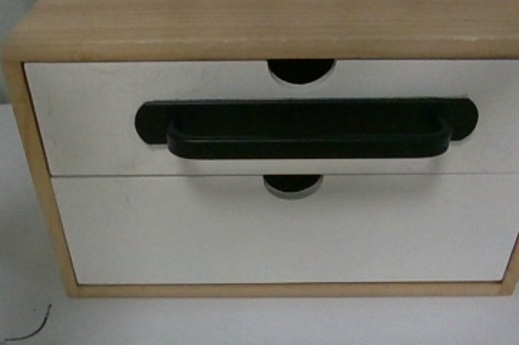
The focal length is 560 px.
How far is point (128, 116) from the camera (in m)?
0.34
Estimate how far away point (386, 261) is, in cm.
38.5
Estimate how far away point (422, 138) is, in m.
0.33
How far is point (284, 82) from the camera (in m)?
0.33
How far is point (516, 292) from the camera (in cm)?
42.6
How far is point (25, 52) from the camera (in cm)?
32.4
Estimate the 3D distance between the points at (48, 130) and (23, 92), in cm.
2.8
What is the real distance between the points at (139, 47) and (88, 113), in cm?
5.0
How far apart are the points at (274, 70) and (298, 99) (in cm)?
2.4
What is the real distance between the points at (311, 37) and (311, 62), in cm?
1.8
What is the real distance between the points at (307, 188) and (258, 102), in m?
0.08
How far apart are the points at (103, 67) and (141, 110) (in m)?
0.03
